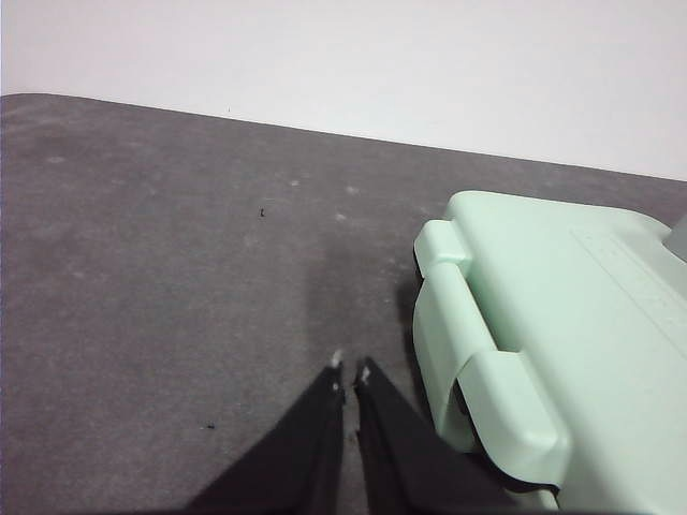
Okay, how far behind the spot at (595, 288) does the spot at (264, 34) sit?
A. 263 millimetres B. 369 millimetres
-> B
Please estimate how far the spot at (264, 34) lies from the spot at (19, 151).
A. 316 millimetres B. 154 millimetres
-> A
Quick one: depth of the spot at (442, 422)?
A. 484 millimetres B. 171 millimetres C. 242 millimetres D. 342 millimetres
-> C
Need depth of the spot at (280, 435) from the camera.
A. 197 millimetres B. 84 millimetres C. 129 millimetres
-> B
Camera-wise, the spot at (158, 124) or the spot at (31, 167), which is closer?
A. the spot at (158, 124) B. the spot at (31, 167)
-> B
Tell me how far into the scene the spot at (19, 151) sits, measured from the camera.
A. 485 millimetres B. 898 millimetres C. 141 millimetres D. 262 millimetres
-> A
